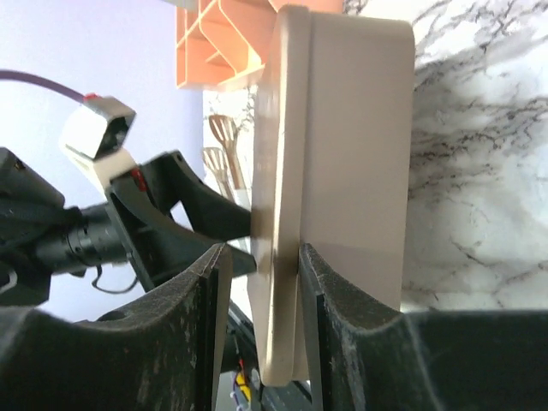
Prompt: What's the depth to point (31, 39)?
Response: About 631 millimeters

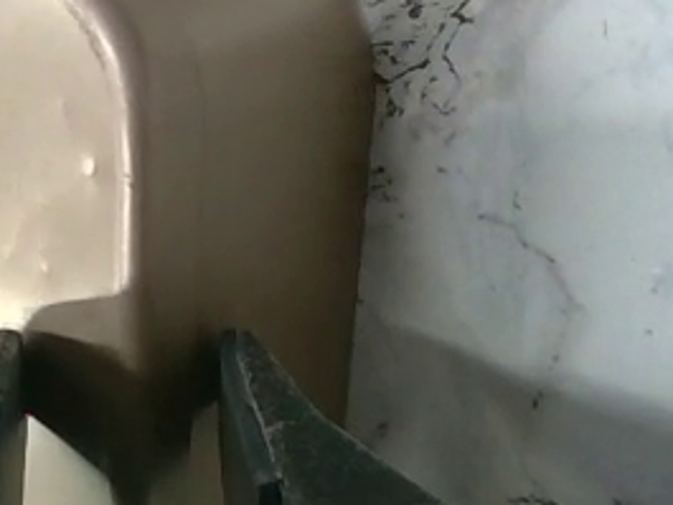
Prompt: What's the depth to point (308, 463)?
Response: About 93 millimeters

